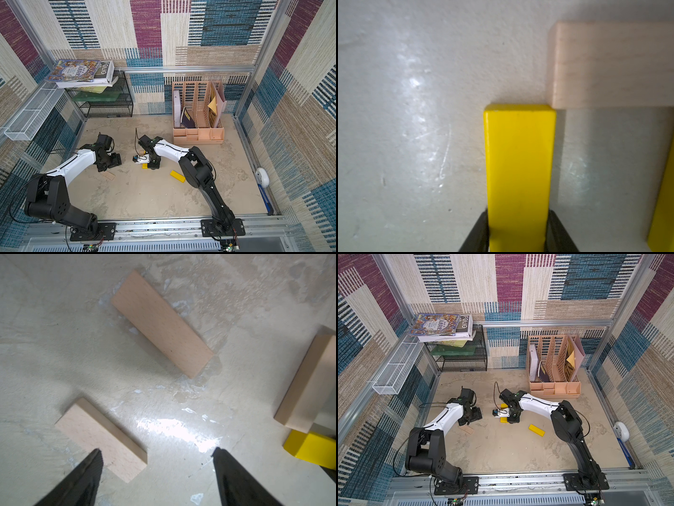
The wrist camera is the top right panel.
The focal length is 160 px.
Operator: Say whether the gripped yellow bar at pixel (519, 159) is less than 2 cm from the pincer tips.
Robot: No
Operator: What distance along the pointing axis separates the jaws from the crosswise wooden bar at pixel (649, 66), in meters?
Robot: About 0.005 m along the axis.
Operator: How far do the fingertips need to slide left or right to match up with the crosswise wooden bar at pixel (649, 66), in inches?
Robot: Roughly 2.0 in to the right.
